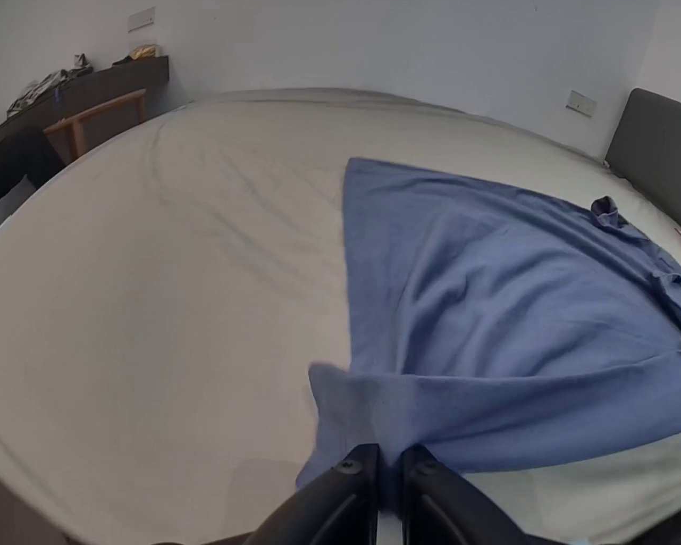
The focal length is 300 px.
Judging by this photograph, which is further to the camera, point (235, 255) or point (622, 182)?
point (622, 182)

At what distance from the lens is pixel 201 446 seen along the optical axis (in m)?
0.161

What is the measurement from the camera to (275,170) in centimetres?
47.0

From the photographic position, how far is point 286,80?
1204 millimetres

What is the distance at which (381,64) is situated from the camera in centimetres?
112.0

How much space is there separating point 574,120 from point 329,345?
1639 mm

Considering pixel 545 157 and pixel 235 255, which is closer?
pixel 235 255

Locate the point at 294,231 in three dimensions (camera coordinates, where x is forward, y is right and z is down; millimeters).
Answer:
(337, -52, -46)

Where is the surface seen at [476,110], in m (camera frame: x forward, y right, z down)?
(1.176, 0.579, -0.767)

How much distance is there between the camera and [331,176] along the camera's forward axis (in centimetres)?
46.0

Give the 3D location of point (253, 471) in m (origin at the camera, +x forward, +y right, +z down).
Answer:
(0.152, -0.057, 0.116)

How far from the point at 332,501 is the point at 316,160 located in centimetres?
51.7

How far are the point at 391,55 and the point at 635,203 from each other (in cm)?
111.7

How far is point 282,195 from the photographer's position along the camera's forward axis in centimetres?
40.4

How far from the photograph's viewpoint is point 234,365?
0.209m

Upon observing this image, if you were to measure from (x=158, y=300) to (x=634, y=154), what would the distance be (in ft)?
5.723

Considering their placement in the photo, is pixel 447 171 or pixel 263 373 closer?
pixel 263 373

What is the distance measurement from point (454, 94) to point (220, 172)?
3.785 ft

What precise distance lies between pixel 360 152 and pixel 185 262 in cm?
39.1

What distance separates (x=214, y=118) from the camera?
785 mm

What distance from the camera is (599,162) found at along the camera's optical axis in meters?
1.095

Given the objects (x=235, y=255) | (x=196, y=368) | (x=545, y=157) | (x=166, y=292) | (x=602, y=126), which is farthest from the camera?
(x=602, y=126)

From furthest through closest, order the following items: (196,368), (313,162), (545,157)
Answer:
(545,157), (313,162), (196,368)
